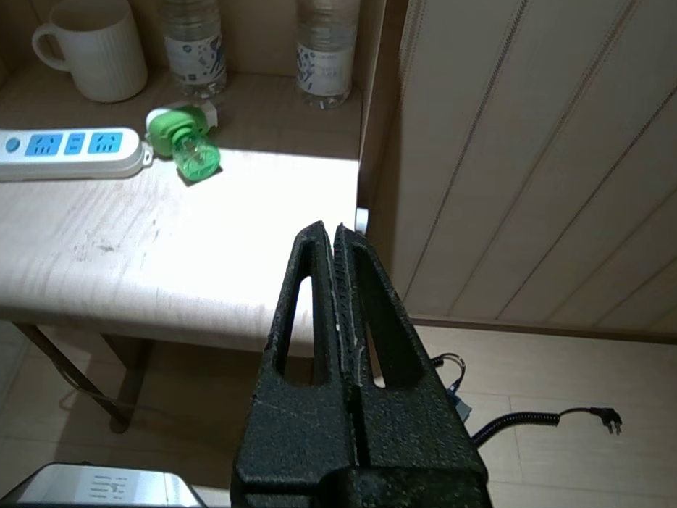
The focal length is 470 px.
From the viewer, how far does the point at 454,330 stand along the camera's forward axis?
125.7 centimetres

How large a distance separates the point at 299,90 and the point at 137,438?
0.82 metres

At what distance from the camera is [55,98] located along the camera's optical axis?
0.56m

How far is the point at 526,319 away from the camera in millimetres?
1128

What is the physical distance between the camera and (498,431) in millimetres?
1124

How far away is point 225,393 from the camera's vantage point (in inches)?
41.95

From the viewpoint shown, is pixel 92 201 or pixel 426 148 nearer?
pixel 92 201

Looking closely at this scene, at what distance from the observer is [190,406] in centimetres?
103.6

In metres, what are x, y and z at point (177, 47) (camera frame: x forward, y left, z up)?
(0.497, 0.177, 0.226)

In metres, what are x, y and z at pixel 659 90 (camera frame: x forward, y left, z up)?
(0.599, -0.381, 0.195)

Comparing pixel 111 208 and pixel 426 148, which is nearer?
pixel 111 208

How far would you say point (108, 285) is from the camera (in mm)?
428

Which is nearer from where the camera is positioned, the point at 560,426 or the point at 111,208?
the point at 111,208

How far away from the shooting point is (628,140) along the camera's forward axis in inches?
26.14

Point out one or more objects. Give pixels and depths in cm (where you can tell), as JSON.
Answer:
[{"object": "black coiled cable", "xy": [544, 419]}, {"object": "strip", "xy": [59, 151], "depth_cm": 48.4}]

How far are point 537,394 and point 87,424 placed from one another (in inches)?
41.74

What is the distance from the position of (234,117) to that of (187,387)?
2.378 feet

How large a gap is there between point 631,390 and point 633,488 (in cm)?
23.2
